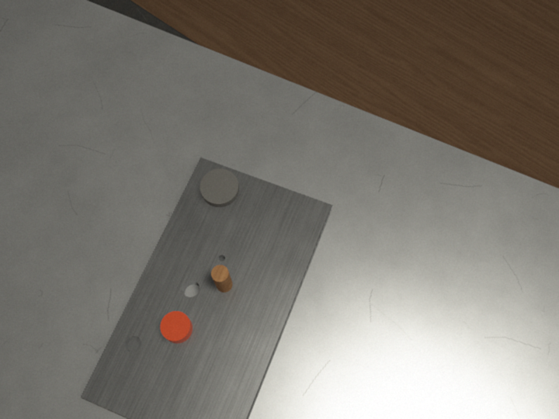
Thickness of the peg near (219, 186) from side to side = 28 mm
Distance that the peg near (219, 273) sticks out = 29 mm
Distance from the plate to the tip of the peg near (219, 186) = 6 mm
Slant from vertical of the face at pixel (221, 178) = 90°
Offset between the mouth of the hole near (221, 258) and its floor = 8 mm
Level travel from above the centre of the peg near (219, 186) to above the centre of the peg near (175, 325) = 104 mm
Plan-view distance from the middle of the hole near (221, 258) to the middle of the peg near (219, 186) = 52 mm
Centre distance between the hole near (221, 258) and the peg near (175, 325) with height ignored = 56 mm
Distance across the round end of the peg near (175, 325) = 20 mm
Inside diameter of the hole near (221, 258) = 5 mm
